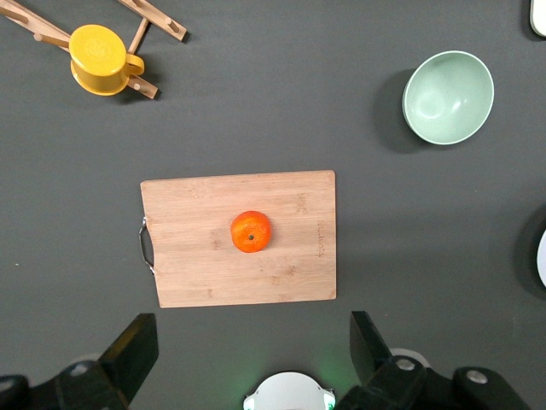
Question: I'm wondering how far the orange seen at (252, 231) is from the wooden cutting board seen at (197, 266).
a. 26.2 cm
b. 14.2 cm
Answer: b. 14.2 cm

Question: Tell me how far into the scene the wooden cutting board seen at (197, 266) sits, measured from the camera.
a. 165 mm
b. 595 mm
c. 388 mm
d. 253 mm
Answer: b. 595 mm

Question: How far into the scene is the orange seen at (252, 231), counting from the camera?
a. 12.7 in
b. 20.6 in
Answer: b. 20.6 in

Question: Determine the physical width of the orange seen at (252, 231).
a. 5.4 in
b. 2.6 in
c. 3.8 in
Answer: b. 2.6 in

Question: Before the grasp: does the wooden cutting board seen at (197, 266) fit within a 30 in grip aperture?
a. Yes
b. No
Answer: a. Yes

